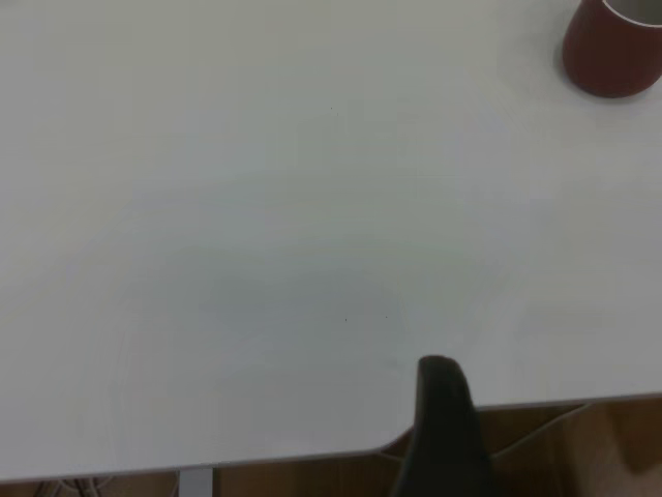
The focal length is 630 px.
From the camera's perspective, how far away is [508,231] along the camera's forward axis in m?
0.506

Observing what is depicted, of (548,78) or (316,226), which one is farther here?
(548,78)

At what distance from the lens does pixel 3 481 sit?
44.0 centimetres

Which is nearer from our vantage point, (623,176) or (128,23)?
(623,176)

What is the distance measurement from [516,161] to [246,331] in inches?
10.35

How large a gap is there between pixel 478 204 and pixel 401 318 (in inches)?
4.60

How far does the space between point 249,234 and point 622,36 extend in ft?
1.039

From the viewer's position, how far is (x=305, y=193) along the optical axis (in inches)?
20.54

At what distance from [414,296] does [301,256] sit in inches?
3.69

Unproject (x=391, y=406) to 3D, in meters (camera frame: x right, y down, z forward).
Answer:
(0.038, 0.107, 0.453)

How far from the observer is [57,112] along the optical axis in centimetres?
55.5

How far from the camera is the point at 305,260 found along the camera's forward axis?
49.8 cm

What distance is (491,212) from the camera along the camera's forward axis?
51.2cm

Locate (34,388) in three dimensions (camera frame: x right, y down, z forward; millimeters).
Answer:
(-218, 96, 461)

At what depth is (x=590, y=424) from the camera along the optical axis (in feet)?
4.018

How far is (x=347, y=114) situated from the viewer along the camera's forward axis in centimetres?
55.1

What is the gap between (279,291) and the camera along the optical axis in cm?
48.8

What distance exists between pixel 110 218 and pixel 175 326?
109 mm

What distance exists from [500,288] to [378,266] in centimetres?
9.5

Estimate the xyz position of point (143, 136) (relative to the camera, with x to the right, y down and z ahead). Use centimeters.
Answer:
(-16.6, -10.3, 54.4)

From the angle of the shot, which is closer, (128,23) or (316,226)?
(316,226)
